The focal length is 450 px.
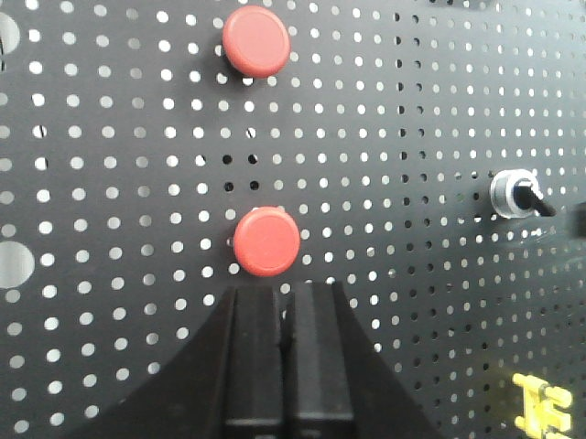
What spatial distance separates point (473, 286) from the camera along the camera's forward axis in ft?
1.09

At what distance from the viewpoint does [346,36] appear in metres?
0.29

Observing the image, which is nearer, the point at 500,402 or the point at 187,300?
the point at 187,300

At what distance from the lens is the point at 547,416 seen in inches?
12.53

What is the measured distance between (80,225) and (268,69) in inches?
4.94

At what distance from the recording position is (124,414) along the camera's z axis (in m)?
0.07

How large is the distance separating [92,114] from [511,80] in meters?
0.30

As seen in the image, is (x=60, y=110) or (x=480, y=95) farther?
(x=480, y=95)

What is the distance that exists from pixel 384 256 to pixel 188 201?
13.5 centimetres

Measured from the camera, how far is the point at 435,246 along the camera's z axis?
1.044ft

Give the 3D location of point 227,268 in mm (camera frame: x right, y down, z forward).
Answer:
(-32, 39, 258)

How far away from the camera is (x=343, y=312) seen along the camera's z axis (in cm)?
10.2

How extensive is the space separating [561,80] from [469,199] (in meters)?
0.14

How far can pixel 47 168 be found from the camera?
22.2 centimetres

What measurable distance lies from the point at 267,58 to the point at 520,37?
0.23 metres

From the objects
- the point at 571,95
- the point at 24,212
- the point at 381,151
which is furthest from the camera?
the point at 571,95

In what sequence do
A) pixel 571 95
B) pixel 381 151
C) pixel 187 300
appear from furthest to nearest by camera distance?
pixel 571 95, pixel 381 151, pixel 187 300

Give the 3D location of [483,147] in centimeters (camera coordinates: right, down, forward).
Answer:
(14.8, -3.9, 33.4)

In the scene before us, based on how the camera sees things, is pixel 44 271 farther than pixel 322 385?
Yes

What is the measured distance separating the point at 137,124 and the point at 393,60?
17.3 cm

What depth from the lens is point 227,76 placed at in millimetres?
260

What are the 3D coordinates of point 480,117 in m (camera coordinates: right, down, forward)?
(0.145, -0.061, 0.334)

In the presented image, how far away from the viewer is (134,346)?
0.24m
